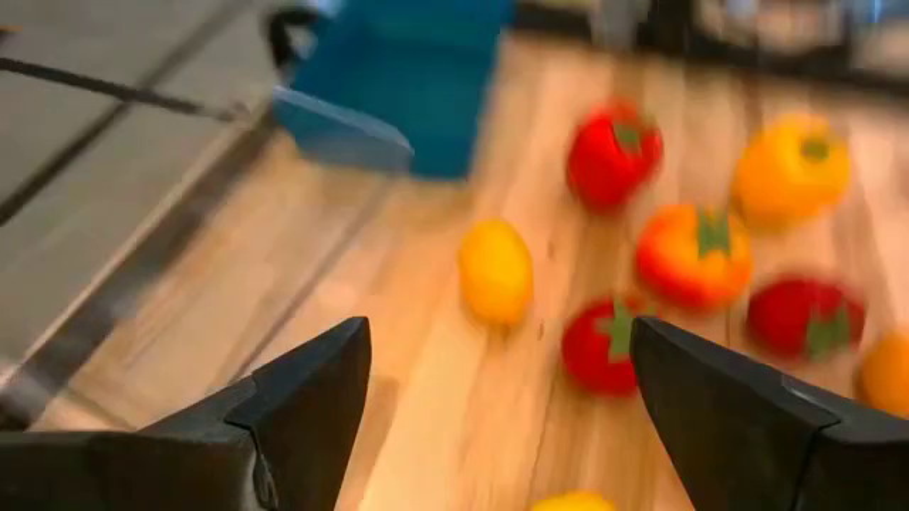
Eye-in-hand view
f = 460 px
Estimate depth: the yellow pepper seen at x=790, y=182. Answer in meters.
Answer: 0.365
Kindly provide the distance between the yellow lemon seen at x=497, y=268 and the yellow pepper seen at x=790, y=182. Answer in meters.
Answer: 0.251
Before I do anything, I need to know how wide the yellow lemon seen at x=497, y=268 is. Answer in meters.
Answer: 0.052
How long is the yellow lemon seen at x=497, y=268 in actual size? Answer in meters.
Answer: 0.076
